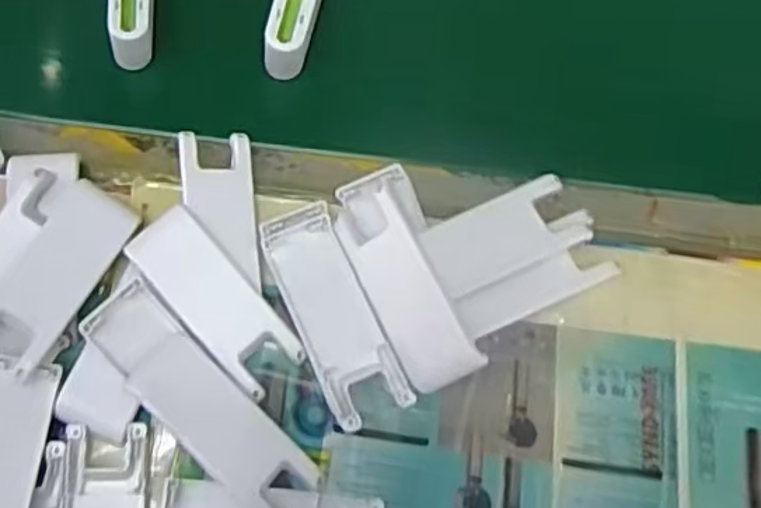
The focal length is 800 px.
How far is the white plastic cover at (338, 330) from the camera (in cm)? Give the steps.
Opposite edges: (267, 221), (362, 427)
Physical size ≈ 11.7 cm
Size in pixels = √((362 - 267)² + (427 - 221)²) = 227 px
Distance from the camera = focal length · physical size / size in pixels = 800 · 11.7 / 227 = 41.2 cm
